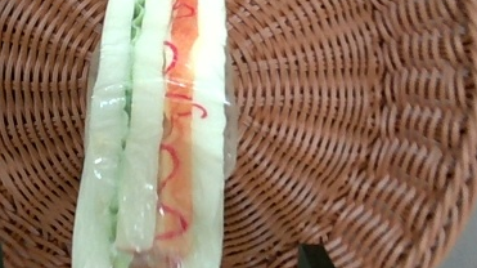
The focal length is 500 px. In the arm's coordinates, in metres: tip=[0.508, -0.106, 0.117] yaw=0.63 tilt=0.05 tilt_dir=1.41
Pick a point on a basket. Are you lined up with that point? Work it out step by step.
Basket: at (365, 21)
Spot straight below the gripper: (154, 253)
Offset right in the image ≈ 0.108 m
Offset up in the image ≈ 0.075 m
Image right, in the arm's axes = (cos(yaw), sin(yaw)) = (cos(0.63), sin(0.63)) = (0.808, 0.589)
Image up, in the arm's axes = (-sin(yaw), cos(yaw)) = (-0.589, 0.808)
Move = offset right × image right + offset up × image up = 0.108 × (0.808, 0.589) + 0.075 × (-0.589, 0.808) = (0.043, 0.124) m
New position = tip + move = (0.508, -0.106) + (0.043, 0.124) = (0.551, 0.018) m
Length of the move = √(0.043² + 0.124²) = 0.131 m
Lined up (within 0.02 m)? 0.131 ≥ 0.02, so no
